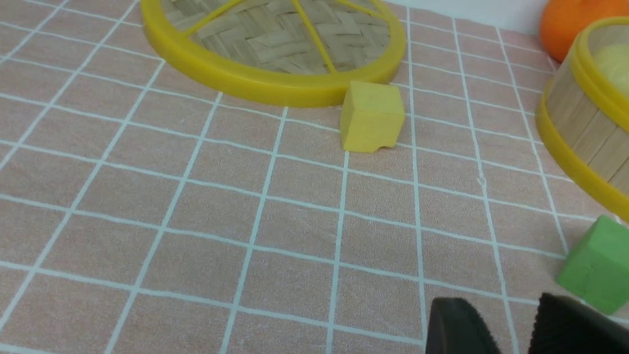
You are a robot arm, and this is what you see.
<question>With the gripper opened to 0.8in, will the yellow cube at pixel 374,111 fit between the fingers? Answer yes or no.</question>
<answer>No.</answer>
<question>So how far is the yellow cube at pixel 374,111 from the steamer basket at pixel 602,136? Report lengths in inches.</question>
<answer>6.2</answer>
